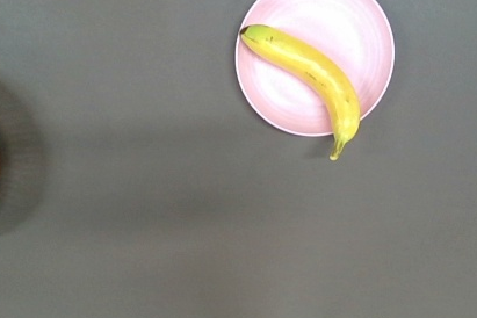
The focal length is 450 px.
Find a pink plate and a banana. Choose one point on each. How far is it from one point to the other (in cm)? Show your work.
Pink plate: pixel (324, 9), depth ≈ 56.0 cm
Banana: pixel (277, 47), depth ≈ 53.9 cm
Offset in the image plane ≈ 7.9 cm
Depth offset = 56.0 - 53.9 = 2.1 cm
Straight-line distance = √(offset in the image plane² + depth offset²) = √(7.9² + 2.1²) = 8.2 cm
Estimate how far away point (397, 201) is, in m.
0.629
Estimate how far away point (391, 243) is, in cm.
64.5
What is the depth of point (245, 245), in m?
0.649
